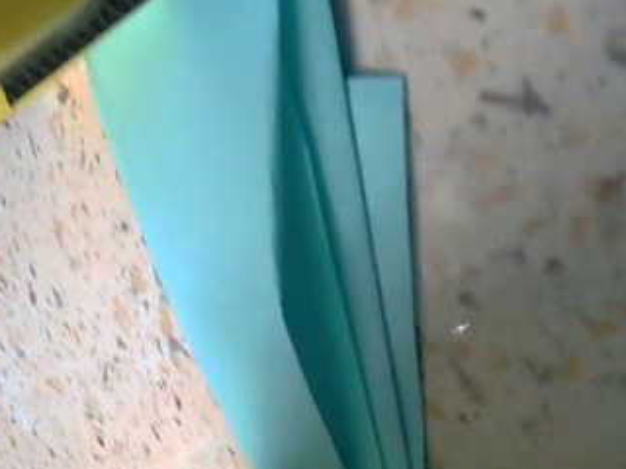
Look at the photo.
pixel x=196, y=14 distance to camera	7.4 cm
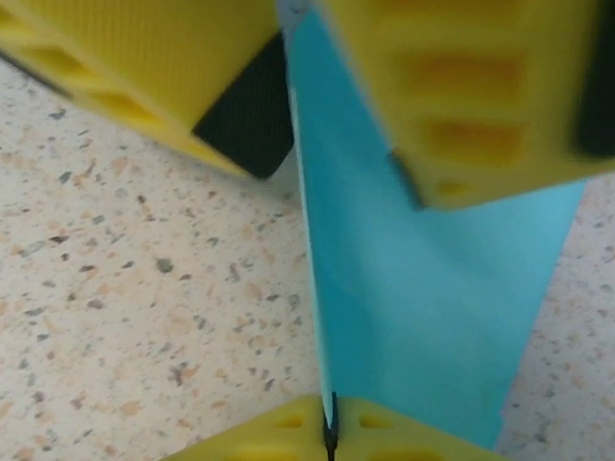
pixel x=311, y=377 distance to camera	10.7 cm
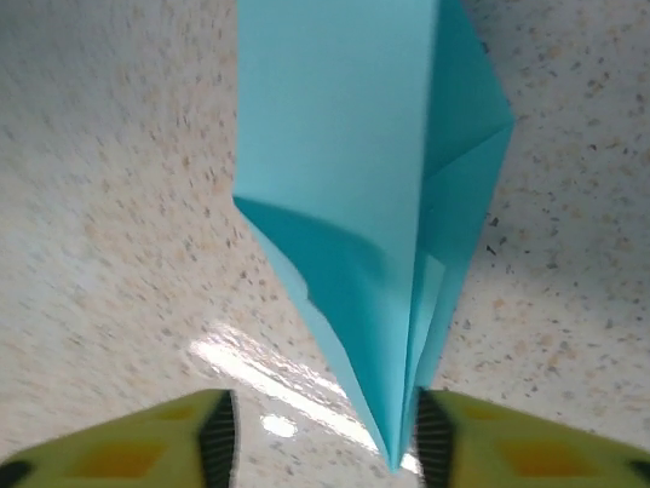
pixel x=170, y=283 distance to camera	21.8 cm
